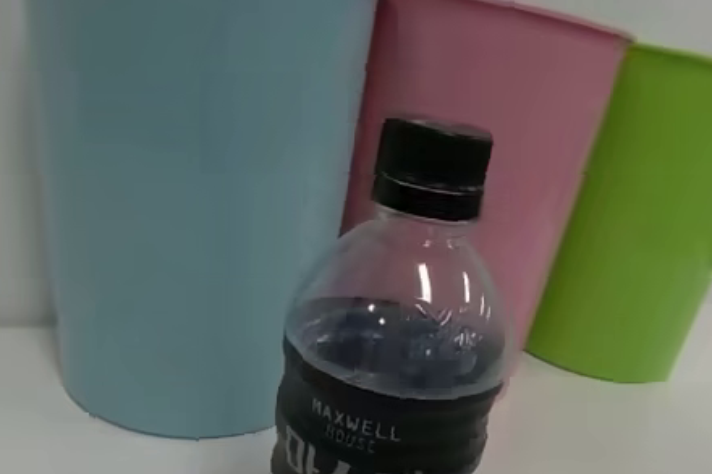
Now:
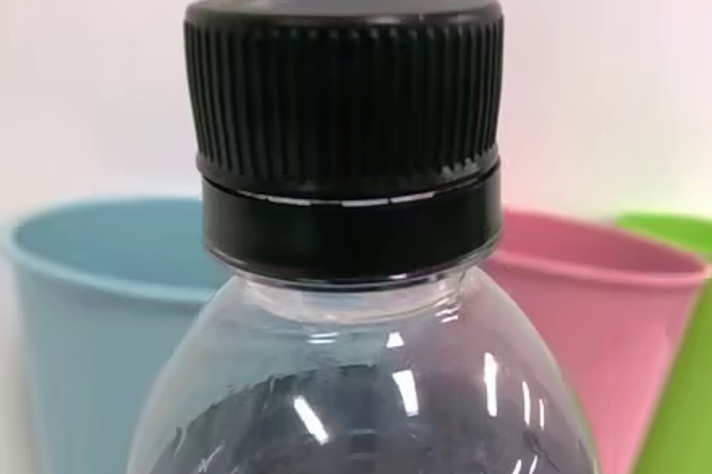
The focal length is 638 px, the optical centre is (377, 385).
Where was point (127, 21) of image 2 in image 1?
out of view
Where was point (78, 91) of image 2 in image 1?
out of view
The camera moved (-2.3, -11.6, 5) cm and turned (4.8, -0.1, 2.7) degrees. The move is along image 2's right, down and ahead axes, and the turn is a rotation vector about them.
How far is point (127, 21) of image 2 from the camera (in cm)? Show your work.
In image 1: out of view, so can't triangulate
Depth ≈ 27.5 cm
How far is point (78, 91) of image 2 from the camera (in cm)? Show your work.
In image 1: out of view, so can't triangulate
Depth ≈ 27.8 cm
